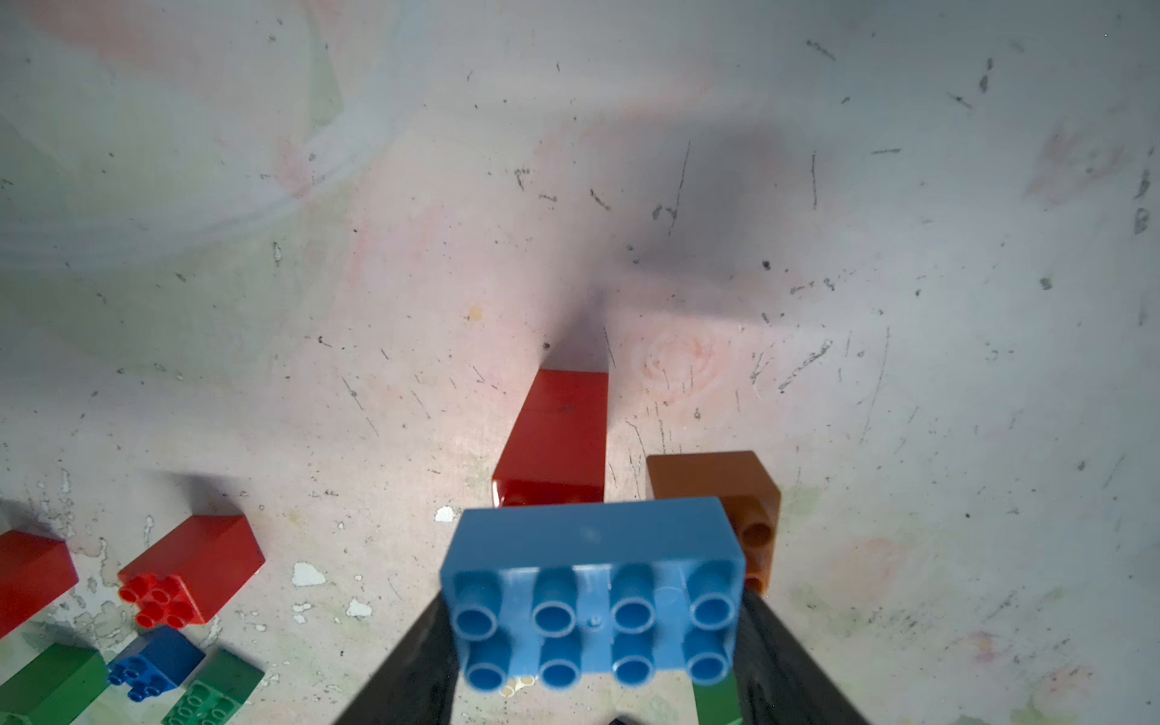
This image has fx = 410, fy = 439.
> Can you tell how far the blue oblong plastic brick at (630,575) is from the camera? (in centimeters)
The blue oblong plastic brick at (630,575) sits about 8.1 centimeters away.
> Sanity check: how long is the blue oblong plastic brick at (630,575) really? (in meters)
Looks like 0.059 meters.
